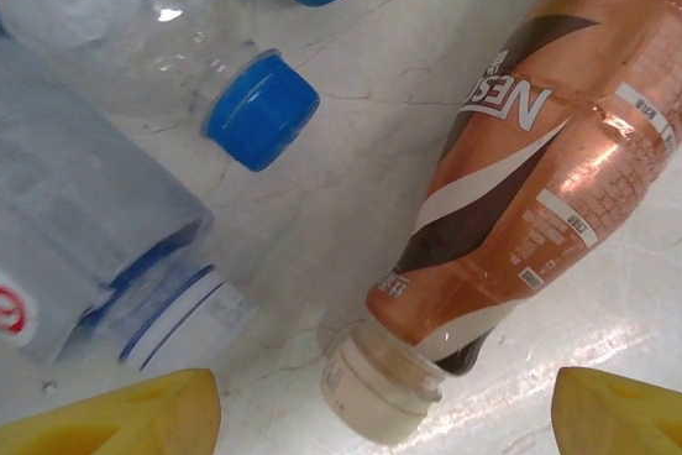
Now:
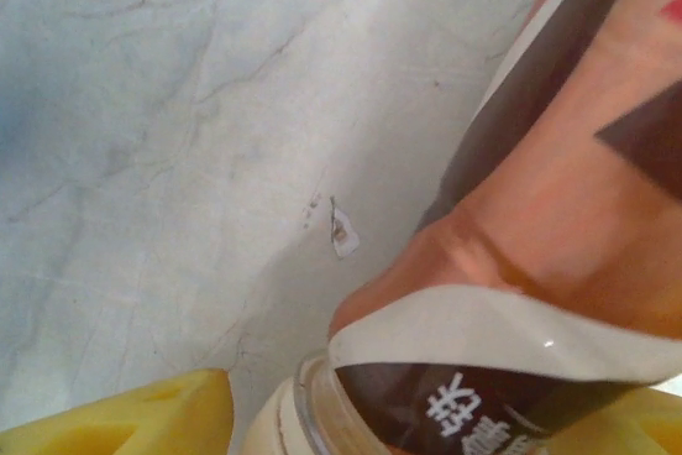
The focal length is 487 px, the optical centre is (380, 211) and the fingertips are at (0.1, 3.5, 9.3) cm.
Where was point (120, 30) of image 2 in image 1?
[350, 108]
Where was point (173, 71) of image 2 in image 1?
[376, 137]
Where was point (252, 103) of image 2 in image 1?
[416, 165]
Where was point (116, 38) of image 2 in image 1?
[347, 112]
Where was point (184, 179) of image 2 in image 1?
[368, 199]
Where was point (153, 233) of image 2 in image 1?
[343, 228]
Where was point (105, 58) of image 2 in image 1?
[338, 121]
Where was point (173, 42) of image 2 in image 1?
[379, 122]
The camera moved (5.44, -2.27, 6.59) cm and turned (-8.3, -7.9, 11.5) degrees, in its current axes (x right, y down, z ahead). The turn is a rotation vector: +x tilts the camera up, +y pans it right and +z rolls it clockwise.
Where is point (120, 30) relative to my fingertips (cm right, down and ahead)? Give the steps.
Match in image 1: (350, 108)
Lens distortion: small
Without the rotation = (350, 108) rotated by (8.3, 7.9, -11.5) degrees = (389, 34)
Disparity in x = 389 − 120 = 269 px
Pixels from centre = 389 − 380 = 9 px
Depth = (focal length × move right − pixels from centre × move ahead) / disparity = (487 × 5.44 − 9 × 6.59) / 269 = (2649.28 − 59.31) / 269 = 2589.97 / 269 = 9.6 cm
Right of the camera = (x − centre x) × depth / focal length = (120 − 380) × 9.6 / 487 = -5.1 cm
Down from the camera = (y − centre y) × depth / focal length = (30 − 211) × 9.6 / 487 = -3.6 cm
Offset = (right, down, depth) − fingertips = (-5.1, -3.6, 9.6) − (0.1, 3.5, 9.3) = (-5.2, -7.1, 0.3) cm
Between the fingers? no
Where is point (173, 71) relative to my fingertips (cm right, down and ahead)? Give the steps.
Match in image 1: (376, 137)
Lens distortion: small
Without the rotation = (376, 137) rotated by (8.3, 7.9, -11.5) degrees = (422, 58)
Disparity in x = 422 − 173 = 249 px
Pixels from centre = 422 − 380 = 42 px
Depth = (focal length × move right − pixels from centre × move ahead) / disparity = (487 × 5.44 − 42 × 6.59) / 249 = (2649.28 − 276.78) / 249 = 2372.5 / 249 = 9.5 cm
Right of the camera = (x − centre x) × depth / focal length = (173 − 380) × 9.5 / 487 = -4.0 cm
Down from the camera = (y − centre y) × depth / focal length = (71 − 211) × 9.5 / 487 = -2.7 cm
Offset = (right, down, depth) − fingertips = (-4.0, -2.7, 9.5) − (0.1, 3.5, 9.3) = (-4.1, -6.2, 0.2) cm
Between the fingers? no
